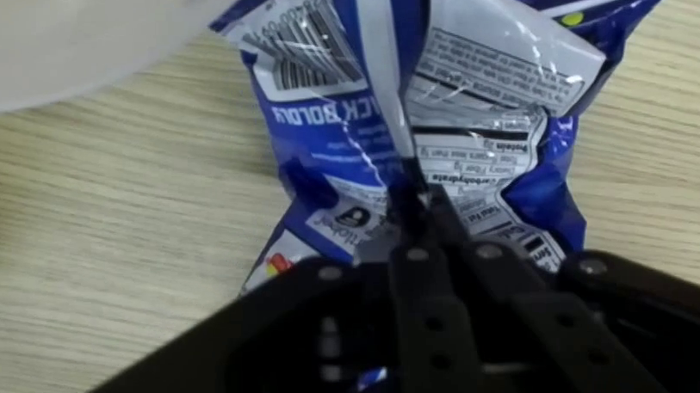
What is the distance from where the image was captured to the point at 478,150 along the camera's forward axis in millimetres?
169

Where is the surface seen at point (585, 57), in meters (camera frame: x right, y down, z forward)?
(0.058, -0.035, 0.160)

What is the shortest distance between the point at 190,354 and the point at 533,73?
0.358 ft

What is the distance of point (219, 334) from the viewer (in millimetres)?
102

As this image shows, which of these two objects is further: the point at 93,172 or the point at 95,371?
the point at 95,371

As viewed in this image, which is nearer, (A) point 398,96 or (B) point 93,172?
(A) point 398,96

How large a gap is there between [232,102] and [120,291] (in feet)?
0.300

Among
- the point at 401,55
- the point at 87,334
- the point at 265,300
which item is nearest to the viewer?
the point at 265,300

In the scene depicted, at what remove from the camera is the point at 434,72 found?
0.157 metres

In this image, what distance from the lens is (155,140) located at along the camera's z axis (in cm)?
22.7

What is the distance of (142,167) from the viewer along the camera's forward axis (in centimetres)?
23.0

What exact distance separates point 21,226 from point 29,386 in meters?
0.075

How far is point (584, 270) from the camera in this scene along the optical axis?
12.3 centimetres

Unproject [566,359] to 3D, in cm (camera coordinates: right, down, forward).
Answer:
(3.0, 2.2, 9.1)

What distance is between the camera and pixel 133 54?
13.0 cm

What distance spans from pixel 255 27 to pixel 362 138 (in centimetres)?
3.9

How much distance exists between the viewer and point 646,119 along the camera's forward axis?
242 millimetres

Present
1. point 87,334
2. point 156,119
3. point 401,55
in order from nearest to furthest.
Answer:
point 401,55 < point 156,119 < point 87,334

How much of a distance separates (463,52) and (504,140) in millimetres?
28

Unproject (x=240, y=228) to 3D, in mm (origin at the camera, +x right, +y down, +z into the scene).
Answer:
(-43, 12, 244)

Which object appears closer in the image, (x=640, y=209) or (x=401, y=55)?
(x=401, y=55)

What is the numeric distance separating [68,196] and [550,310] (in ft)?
0.625

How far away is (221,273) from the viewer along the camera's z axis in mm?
251
